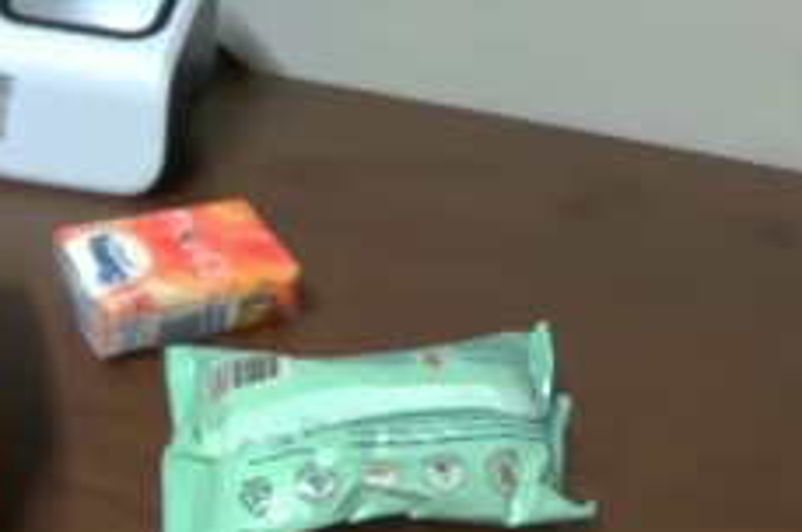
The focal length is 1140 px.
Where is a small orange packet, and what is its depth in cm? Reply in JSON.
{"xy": [183, 274], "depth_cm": 39.1}
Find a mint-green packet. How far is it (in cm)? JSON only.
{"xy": [337, 442], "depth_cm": 32.1}
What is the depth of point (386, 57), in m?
0.61
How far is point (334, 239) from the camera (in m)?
0.48
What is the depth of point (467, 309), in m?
0.45
